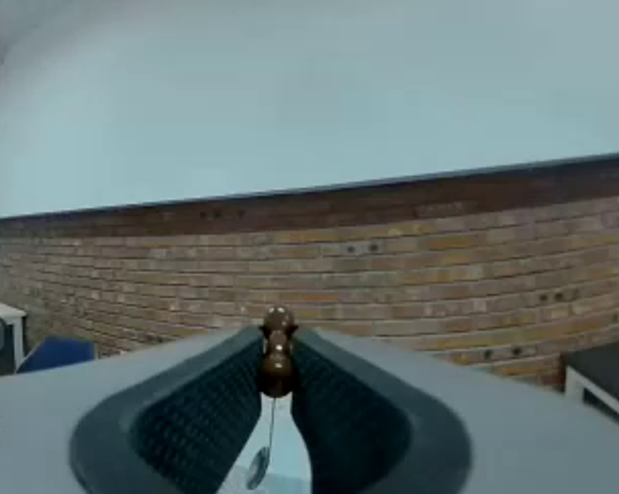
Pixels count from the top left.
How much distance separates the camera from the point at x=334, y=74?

around 1006 mm

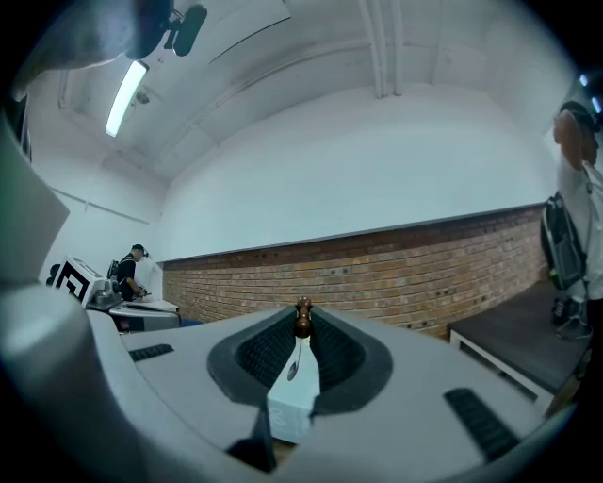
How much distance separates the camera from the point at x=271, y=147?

around 1235 mm

